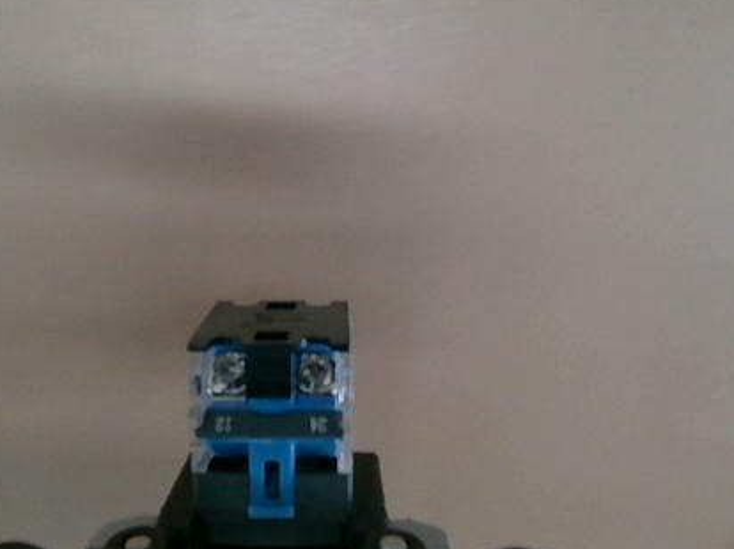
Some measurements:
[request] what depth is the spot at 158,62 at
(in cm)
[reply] 31.5 centimetres.
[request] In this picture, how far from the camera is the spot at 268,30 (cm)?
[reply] 31.8 centimetres.
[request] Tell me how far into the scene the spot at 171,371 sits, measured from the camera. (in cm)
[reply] 36.0 centimetres.
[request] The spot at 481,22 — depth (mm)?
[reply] 331 millimetres.
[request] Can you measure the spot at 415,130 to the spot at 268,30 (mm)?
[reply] 86 millimetres.
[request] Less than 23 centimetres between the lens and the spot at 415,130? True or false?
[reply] False.
